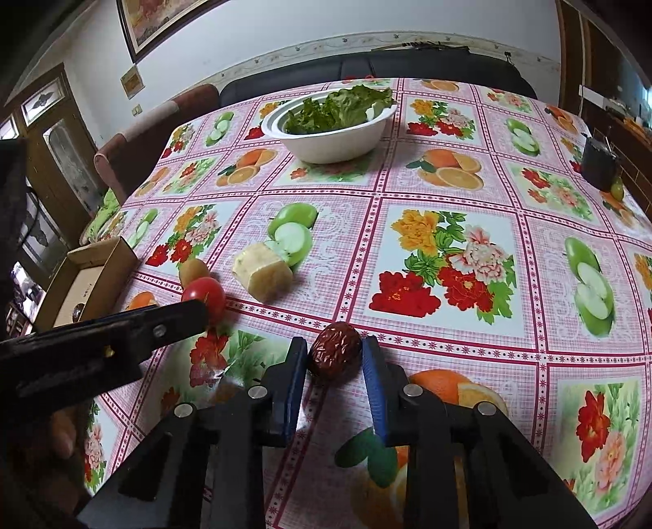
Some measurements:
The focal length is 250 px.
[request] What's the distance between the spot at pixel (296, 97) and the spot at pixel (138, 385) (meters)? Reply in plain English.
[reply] The 3D distance between the spot at pixel (296, 97) and the spot at pixel (138, 385) comes to 0.442 m.
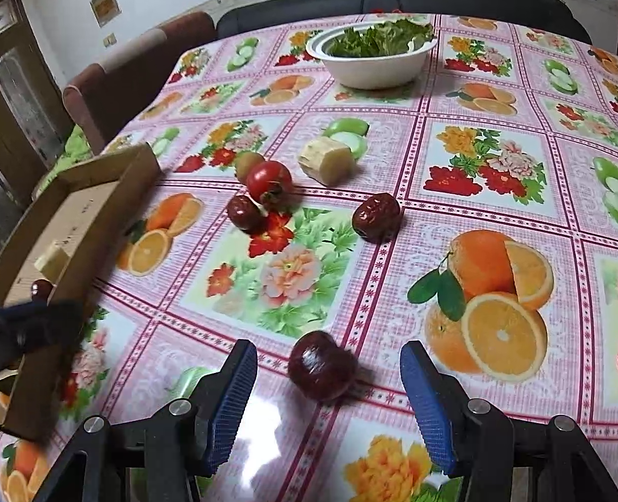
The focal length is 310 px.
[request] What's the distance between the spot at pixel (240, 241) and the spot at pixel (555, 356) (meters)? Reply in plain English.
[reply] The 3D distance between the spot at pixel (240, 241) and the spot at pixel (555, 356) comes to 0.200 m.
